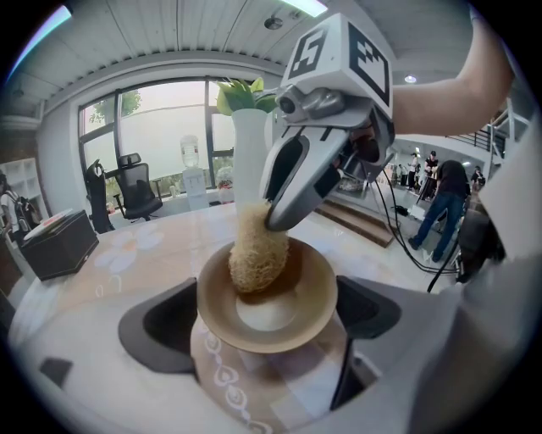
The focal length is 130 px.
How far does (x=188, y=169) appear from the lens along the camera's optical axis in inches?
61.06

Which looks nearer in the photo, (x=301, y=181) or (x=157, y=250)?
(x=301, y=181)

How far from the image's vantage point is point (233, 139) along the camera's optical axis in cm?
218.9

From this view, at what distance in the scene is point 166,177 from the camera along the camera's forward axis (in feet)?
6.34

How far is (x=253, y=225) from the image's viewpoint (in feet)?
0.40

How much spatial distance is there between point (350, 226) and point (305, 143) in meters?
1.96

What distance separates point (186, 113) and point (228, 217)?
260.9 cm

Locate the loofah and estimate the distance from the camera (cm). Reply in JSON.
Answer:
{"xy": [257, 259], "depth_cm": 12.7}

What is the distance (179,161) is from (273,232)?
8.620 feet

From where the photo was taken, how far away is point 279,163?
134mm

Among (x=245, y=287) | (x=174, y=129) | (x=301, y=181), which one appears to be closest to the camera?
(x=301, y=181)

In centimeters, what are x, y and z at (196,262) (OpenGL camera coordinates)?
(-11.0, -6.9, -17.2)

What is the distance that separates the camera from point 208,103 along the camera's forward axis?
169.4cm

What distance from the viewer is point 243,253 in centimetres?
12.5

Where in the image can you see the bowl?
(259,341)

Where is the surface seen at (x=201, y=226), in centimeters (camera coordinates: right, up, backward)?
(-15.1, -2.2, -26.6)

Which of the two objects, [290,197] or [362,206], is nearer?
[290,197]

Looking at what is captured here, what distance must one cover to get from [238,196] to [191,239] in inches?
5.22

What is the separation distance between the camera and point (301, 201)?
0.361 feet
